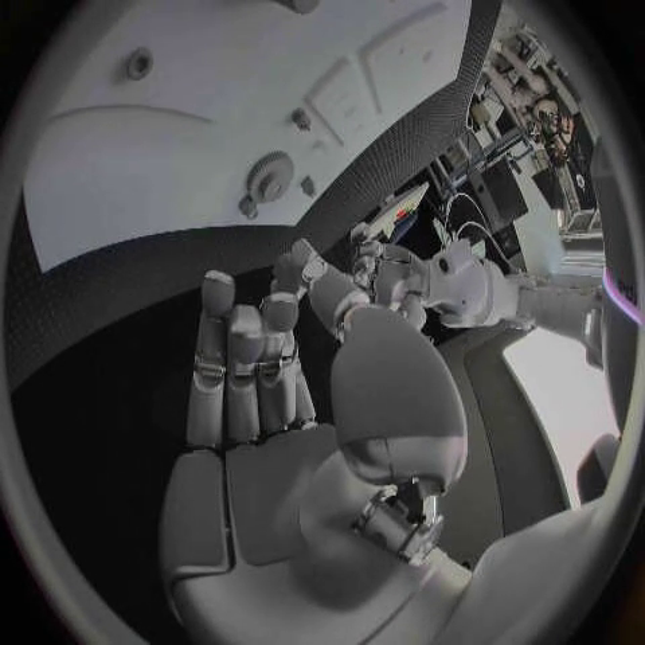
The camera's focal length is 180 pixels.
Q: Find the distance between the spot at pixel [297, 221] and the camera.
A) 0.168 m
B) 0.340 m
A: B) 0.340 m
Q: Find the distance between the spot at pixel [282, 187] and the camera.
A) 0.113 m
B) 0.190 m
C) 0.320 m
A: B) 0.190 m
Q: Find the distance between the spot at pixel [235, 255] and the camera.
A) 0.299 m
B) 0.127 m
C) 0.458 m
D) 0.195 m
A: A) 0.299 m
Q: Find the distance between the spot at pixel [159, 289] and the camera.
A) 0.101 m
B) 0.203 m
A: B) 0.203 m
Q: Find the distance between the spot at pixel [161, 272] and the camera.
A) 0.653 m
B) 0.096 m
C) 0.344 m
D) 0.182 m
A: D) 0.182 m
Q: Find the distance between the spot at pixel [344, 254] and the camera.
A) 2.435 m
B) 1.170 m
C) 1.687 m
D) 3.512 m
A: C) 1.687 m
